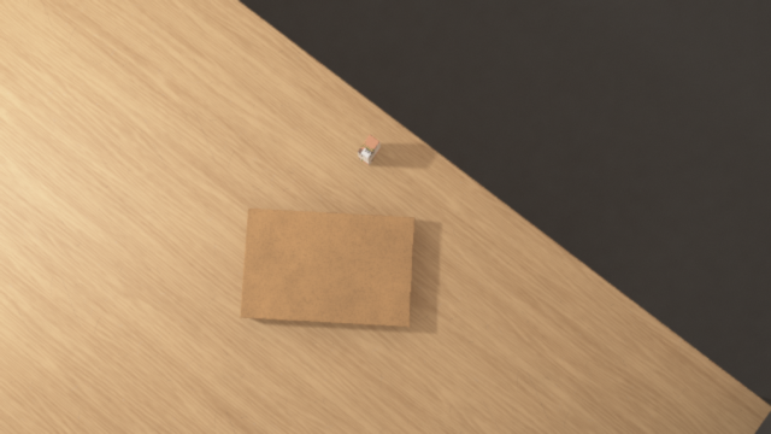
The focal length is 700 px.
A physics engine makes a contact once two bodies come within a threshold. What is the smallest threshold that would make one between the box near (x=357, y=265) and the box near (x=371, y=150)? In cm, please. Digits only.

6.7

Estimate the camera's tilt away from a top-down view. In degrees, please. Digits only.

6

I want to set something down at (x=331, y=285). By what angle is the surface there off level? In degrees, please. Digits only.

0

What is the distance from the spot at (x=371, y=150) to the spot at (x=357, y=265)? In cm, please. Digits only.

14.8

